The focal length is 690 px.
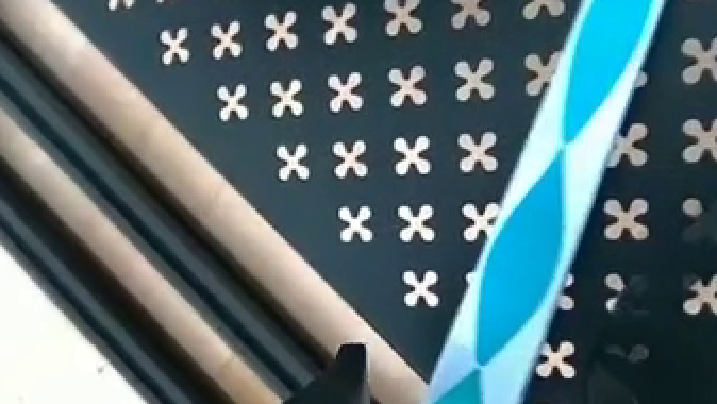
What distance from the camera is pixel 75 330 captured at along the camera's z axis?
33.0 centimetres

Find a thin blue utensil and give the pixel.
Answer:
(562, 188)

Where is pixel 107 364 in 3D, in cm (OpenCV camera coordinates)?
(-11.6, 7.6, 32.4)

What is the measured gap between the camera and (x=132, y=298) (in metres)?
0.32

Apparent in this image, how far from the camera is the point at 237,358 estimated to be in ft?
0.96

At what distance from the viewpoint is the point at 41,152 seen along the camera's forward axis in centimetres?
32.5

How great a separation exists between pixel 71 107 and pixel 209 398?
0.466ft

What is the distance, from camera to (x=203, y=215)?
29.7 centimetres

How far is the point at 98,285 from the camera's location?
1.037ft

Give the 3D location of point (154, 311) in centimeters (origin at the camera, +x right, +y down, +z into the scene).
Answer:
(-9.1, 4.9, 31.3)

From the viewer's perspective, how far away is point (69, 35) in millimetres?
313

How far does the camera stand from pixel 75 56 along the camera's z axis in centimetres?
31.5

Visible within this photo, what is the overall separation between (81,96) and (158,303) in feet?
0.32

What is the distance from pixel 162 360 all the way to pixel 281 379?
62 mm
